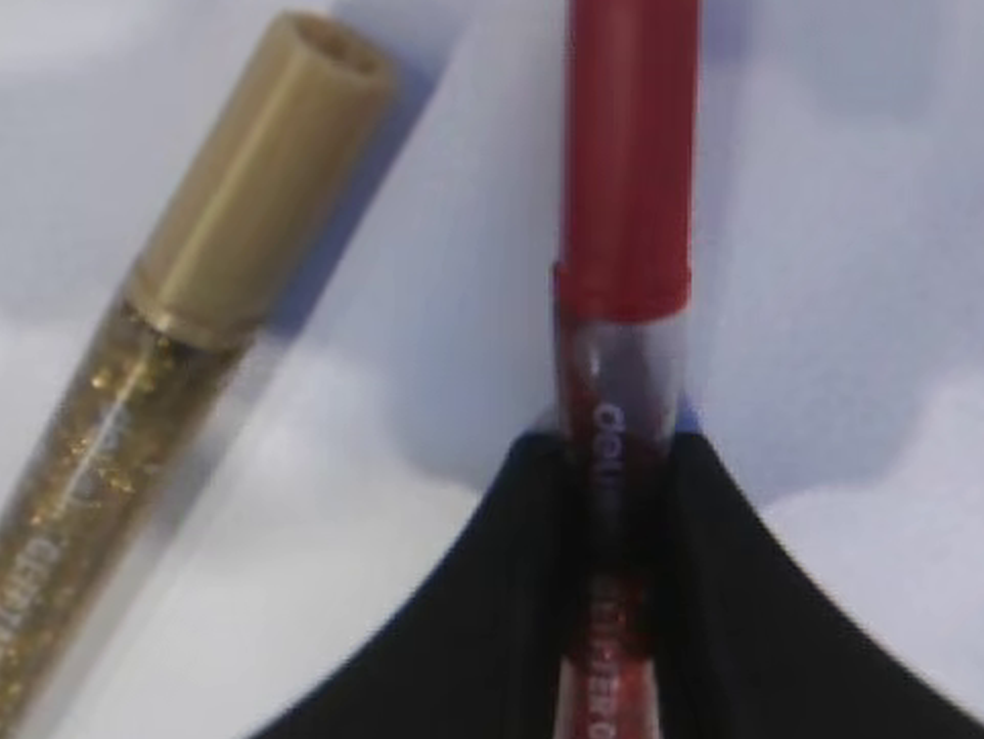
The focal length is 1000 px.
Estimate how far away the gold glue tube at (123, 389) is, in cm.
9.8
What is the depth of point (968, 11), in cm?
9.7
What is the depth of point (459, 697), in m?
0.07
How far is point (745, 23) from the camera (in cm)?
9.8
